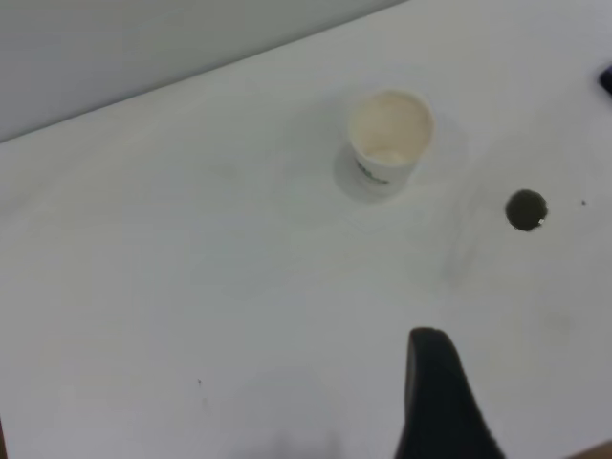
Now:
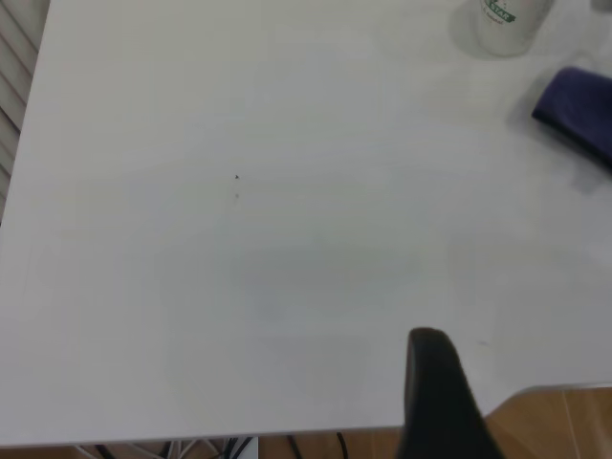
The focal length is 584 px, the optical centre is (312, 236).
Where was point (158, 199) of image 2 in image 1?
[141, 425]
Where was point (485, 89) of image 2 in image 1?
[381, 233]
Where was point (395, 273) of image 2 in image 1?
[357, 430]
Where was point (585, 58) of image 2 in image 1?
[454, 179]
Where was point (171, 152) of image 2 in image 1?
[137, 375]
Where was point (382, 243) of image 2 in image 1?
[340, 405]
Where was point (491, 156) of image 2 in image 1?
[403, 296]
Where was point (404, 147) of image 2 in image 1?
[331, 309]
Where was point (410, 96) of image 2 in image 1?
[322, 257]
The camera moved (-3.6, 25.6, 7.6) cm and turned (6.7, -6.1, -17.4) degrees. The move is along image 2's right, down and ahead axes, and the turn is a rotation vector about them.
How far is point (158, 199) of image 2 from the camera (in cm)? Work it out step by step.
In image 1: (141, 425)
Lens distortion: small
With the camera's turn undone = (141, 425) rotated by (-6.7, 6.1, 17.4) degrees = (142, 443)
Shift in y = 443 - 199 = 244 px
Pixels from centre = 443 - 236 = 207 px
Depth = (focal length · move down - pixels from centre · move ahead) / shift = (584 · 25.6 - 207 · 7.6) / 244 = (14950.4 - 1573.2) / 244 = 13377.2 / 244 = 54.8 cm
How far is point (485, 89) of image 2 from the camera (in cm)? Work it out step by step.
In image 1: (381, 233)
Lens distortion: small
With the camera's turn undone = (381, 233) rotated by (-6.7, 6.1, 17.4) degrees = (432, 332)
Shift in y = 332 - 89 = 243 px
Pixels from centre = 332 - 236 = 96 px
Depth = (focal length · move down - pixels from centre · move ahead) / shift = (584 · 25.6 - 96 · 7.6) / 243 = (14950.4 - 729.6) / 243 = 14220.8 / 243 = 58.5 cm
